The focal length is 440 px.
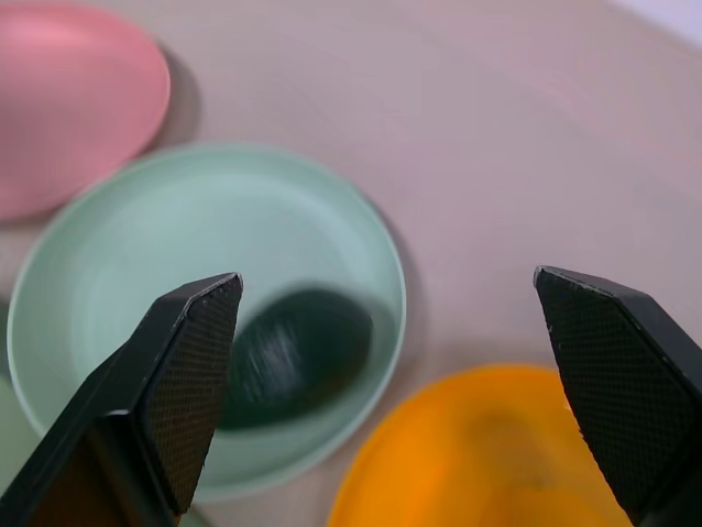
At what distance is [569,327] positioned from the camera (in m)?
0.089

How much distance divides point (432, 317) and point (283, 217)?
4.17 inches

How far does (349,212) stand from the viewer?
0.262 m

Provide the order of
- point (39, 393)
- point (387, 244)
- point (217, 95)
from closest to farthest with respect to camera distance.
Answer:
point (39, 393), point (387, 244), point (217, 95)

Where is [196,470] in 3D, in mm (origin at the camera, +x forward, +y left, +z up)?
(74, 27, -36)

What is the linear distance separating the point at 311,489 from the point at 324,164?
7.66 inches

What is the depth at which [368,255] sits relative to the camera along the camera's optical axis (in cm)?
25.1

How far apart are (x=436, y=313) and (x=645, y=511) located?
175 millimetres

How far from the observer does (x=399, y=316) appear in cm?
22.7

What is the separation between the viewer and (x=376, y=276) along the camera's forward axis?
0.801 feet

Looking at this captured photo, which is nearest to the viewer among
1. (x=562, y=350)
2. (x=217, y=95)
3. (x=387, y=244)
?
(x=562, y=350)

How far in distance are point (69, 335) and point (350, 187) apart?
0.169 metres

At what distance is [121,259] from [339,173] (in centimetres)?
14.2

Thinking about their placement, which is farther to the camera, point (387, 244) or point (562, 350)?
point (387, 244)

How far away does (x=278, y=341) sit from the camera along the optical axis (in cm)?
18.5

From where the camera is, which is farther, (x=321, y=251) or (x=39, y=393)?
(x=321, y=251)

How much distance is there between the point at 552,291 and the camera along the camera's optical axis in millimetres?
95

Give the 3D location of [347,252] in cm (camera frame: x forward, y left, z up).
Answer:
(25.3, 0.2, 0.6)

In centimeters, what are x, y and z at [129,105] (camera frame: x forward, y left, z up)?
(29.4, 15.2, 10.9)

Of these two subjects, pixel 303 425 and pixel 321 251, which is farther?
pixel 321 251

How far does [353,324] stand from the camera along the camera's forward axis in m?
0.206

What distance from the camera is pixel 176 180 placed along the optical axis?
0.852 ft
